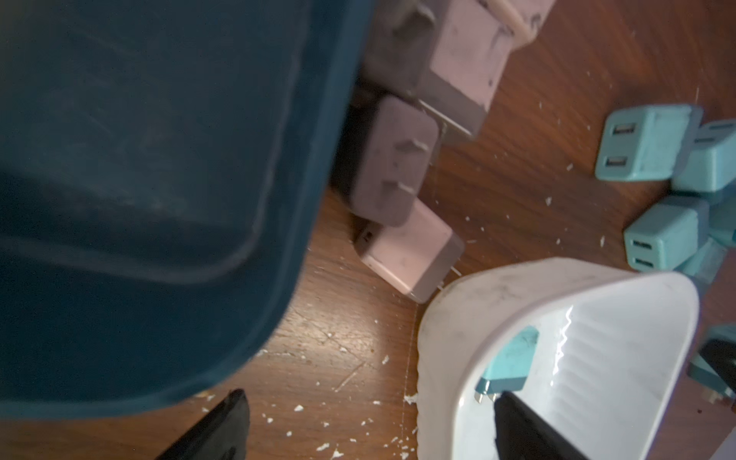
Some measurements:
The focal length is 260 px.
* **Euclidean distance to the dark teal box located at (139, 198) from fingertips:** 12.1 centimeters
* **claw tip to the pinkish plugs located at (398, 164) distance:** 7.7 centimeters
